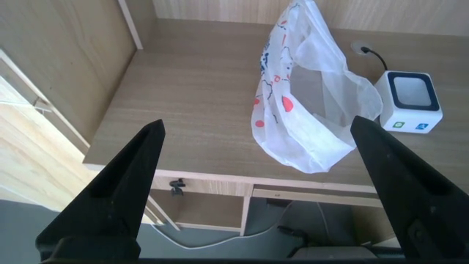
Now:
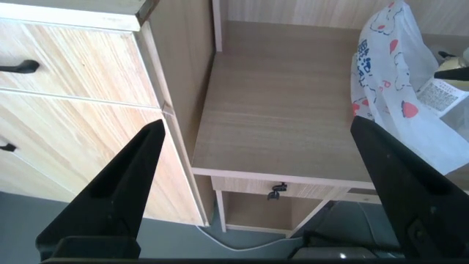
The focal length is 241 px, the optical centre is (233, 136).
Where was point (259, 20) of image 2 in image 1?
[187, 18]
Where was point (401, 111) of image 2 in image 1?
[282, 106]
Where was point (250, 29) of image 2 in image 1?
[177, 27]
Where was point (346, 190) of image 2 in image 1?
[250, 186]
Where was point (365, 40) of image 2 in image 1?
[270, 36]
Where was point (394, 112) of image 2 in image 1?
[279, 106]
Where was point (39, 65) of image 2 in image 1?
out of view
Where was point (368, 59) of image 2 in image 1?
[267, 54]
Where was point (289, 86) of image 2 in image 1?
[201, 82]
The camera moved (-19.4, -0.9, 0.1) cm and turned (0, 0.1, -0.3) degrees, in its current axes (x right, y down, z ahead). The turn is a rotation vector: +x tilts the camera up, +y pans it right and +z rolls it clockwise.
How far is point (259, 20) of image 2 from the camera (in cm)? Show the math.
Same point in image 1: (187, 18)
Lens distortion: small
With the camera's turn undone = (187, 18) rotated by (0, -0.1, 0.3) degrees = (187, 18)
Shift in x = 187 - 259 = -72 px
Pixels from centre = 187 - 233 = -46 px
Depth = (focal length · move right - pixels from centre · move ahead) / shift = (241 · (-19.4) - (-46) · 0.1) / (-72) = (-4675.4 - (-4.6)) / (-72) = -4670.8 / (-72) = 64.9 cm
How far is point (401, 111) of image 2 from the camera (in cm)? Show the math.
Same point in image 1: (282, 106)
Lens distortion: small
With the camera's turn undone = (282, 106) rotated by (0, -0.1, 0.3) degrees = (282, 106)
Shift in x = 282 - 401 = -119 px
Pixels from centre = 282 - 233 = 49 px
Depth = (focal length · move right - pixels from centre · move ahead) / shift = (241 · (-19.4) - 49 · 0.1) / (-119) = (-4675.4 - 4.9) / (-119) = -4680.3 / (-119) = 39.3 cm
